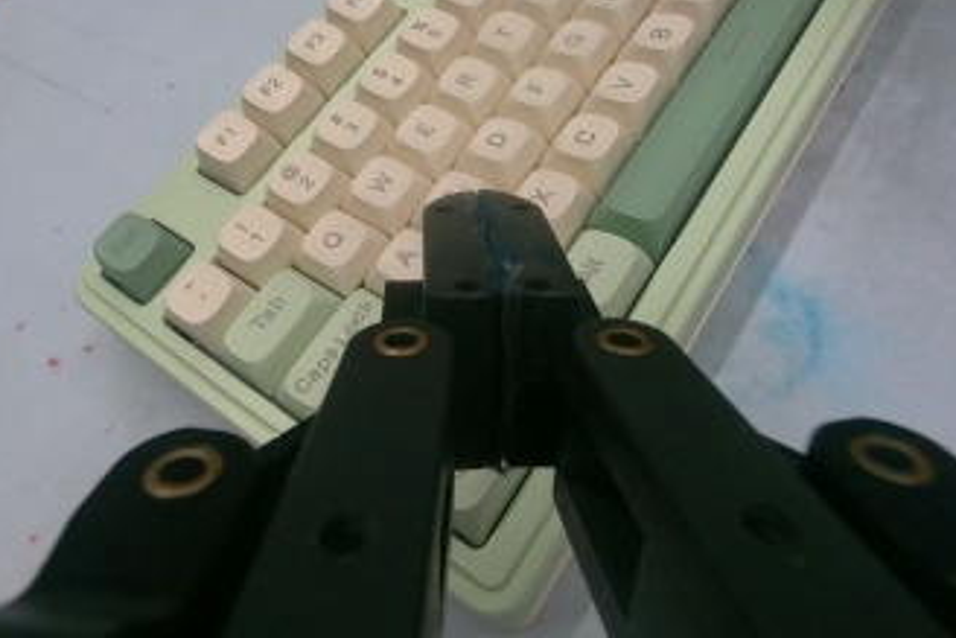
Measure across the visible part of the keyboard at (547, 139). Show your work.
Actual span ≈ 19.2 cm
Edges: (97, 242), (842, 73)
Span in pixels = sqrt((842 - 97)^2 + (242 - 73)^2) = 764 px
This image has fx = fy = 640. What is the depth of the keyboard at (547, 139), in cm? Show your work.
Distance from the camera = focal length * actual span / span in pixels = 640 * 19.2 / 764 = 16.1 cm
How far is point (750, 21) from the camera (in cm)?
15.6
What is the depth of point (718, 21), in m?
0.164
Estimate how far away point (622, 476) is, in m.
0.065
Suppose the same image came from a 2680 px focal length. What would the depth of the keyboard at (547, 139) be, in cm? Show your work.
Distance from the camera = focal length * actual span / span in pixels = 2680 * 19.2 / 764 = 67.4 cm
